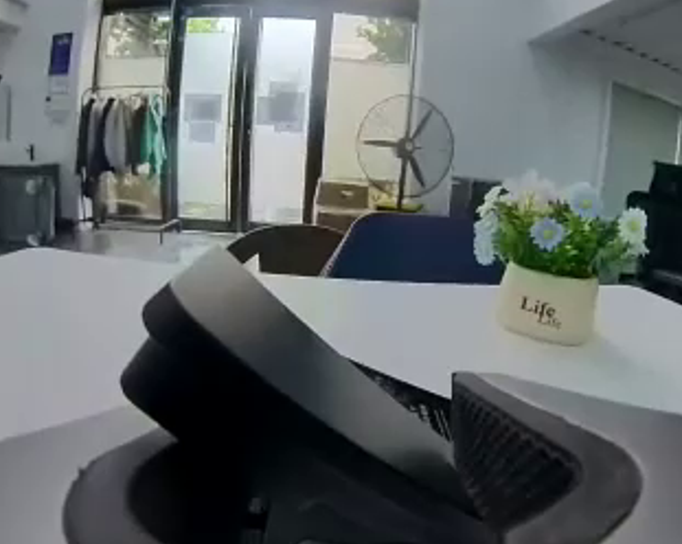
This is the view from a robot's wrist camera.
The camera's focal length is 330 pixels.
- Work out whether the point at column 422, row 275 or the point at column 141, row 196 is the more distant one.
- the point at column 141, row 196
- distance from camera to the point at column 283, row 279?
- roughly 49 cm
- How far is the point at column 213, row 23 from where the picture was taken?
- roughly 273 cm
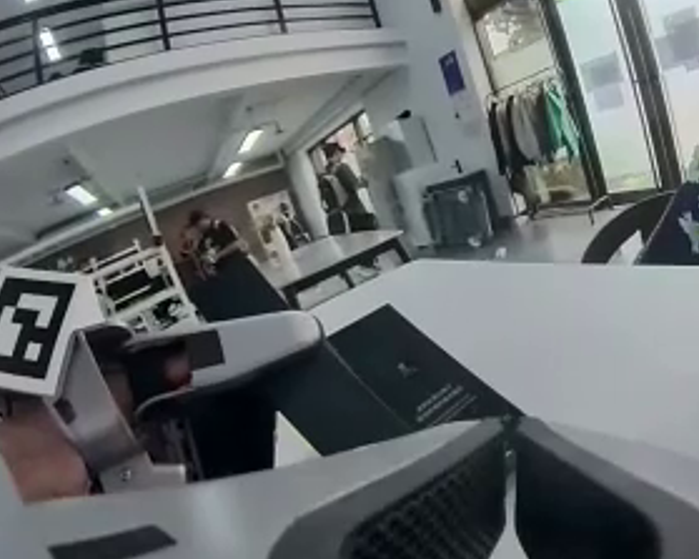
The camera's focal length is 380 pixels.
- Work out whether the point at column 467, row 134 or the point at column 630, row 424 is the more distant one.
- the point at column 467, row 134
- distance from camera to the point at column 402, row 287?
- roughly 79 cm
- How far is the point at column 527, row 131 from where the picture was taken?
- roughly 299 cm
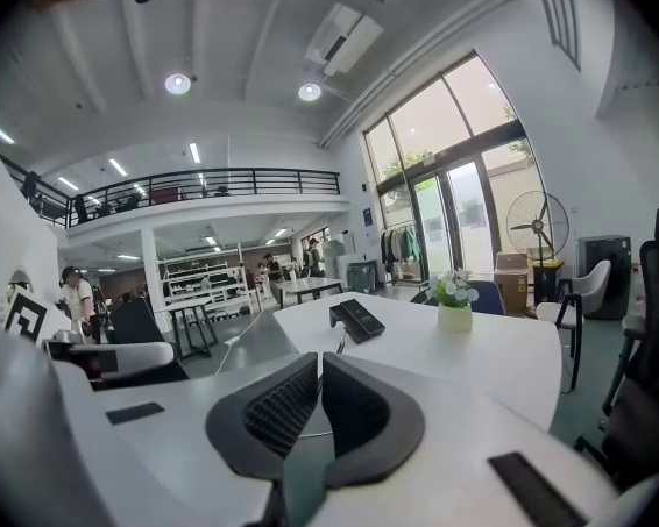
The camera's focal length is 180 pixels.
- Work out whether the point at column 337, row 318 or the point at column 312, row 220 is the more distant one.
- the point at column 312, row 220
- distance from camera to the point at column 190, row 323?
- roughly 333 cm
- How far is the point at column 210, row 148 from where the picture was taken?
- roughly 400 cm
